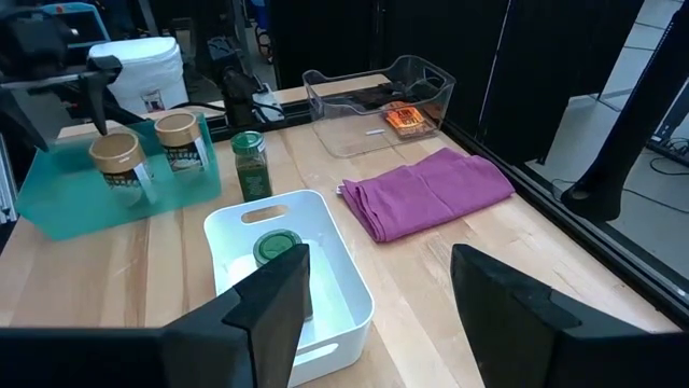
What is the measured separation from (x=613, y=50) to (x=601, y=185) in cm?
142.0

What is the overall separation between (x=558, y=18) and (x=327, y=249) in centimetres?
162.8

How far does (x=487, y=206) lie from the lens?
51.6cm

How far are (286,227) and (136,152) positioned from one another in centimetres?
22.8

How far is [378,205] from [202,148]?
27.6cm

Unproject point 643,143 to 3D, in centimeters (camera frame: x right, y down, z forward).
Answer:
(126.9, -22.7, 147.8)

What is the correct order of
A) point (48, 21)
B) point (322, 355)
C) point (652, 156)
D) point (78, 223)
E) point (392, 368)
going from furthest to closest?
point (652, 156), point (78, 223), point (48, 21), point (392, 368), point (322, 355)

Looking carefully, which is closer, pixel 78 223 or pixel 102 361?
pixel 102 361

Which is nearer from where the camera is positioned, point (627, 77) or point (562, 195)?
point (562, 195)

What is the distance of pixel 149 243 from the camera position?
47.5 centimetres

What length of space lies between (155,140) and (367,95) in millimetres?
442

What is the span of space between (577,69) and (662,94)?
43.0 cm

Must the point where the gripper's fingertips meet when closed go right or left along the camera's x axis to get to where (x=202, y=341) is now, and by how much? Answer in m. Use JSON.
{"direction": "left", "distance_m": 0.029}

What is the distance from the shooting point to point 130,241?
47.7 centimetres

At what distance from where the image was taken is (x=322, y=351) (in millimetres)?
304

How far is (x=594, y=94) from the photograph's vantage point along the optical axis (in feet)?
8.757

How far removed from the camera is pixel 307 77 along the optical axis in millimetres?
647

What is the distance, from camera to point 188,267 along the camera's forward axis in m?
0.443

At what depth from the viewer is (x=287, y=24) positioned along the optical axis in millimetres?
1431

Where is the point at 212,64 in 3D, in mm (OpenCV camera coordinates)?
(-224, -224, 586)

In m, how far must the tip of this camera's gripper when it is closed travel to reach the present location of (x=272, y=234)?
0.231

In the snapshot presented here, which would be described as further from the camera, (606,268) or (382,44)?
(382,44)

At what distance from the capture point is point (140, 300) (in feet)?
1.335

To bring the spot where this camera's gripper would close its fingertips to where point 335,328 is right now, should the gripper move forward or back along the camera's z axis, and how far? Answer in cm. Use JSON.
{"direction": "forward", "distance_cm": 26.3}

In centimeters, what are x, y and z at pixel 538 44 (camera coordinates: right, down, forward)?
(85.0, -67.1, 152.8)

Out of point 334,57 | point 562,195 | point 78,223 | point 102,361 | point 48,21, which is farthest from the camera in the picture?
point 562,195

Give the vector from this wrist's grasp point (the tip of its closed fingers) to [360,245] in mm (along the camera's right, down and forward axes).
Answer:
(9, 46, 359)
